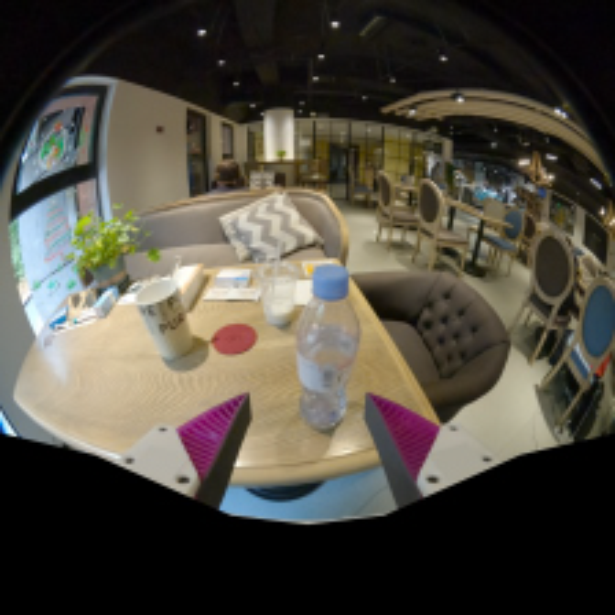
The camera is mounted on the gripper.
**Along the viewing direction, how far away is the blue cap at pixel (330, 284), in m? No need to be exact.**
0.20

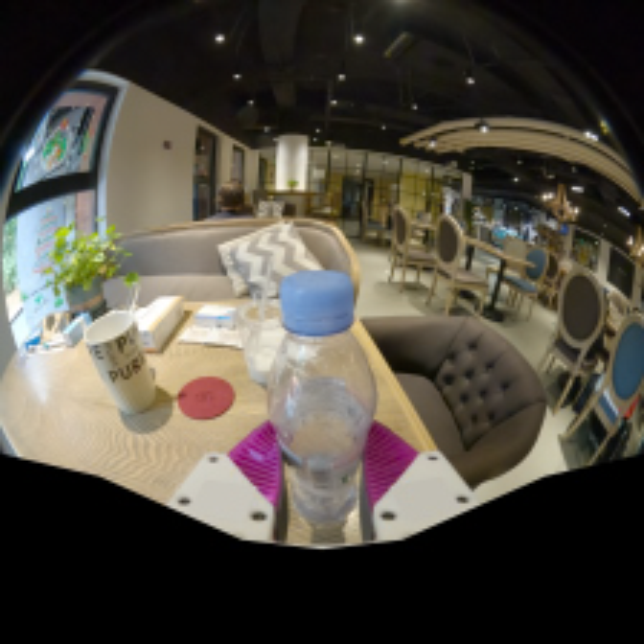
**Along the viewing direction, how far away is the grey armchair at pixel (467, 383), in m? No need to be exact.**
0.64

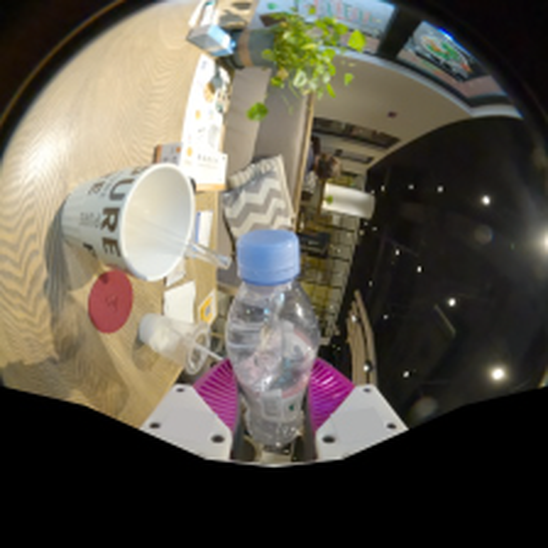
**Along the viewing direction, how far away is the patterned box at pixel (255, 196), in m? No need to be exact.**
1.08

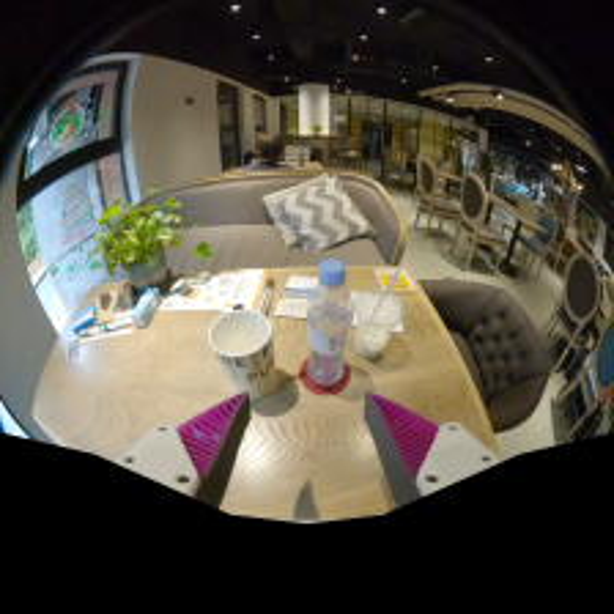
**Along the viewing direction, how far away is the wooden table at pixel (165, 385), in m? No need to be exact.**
0.38

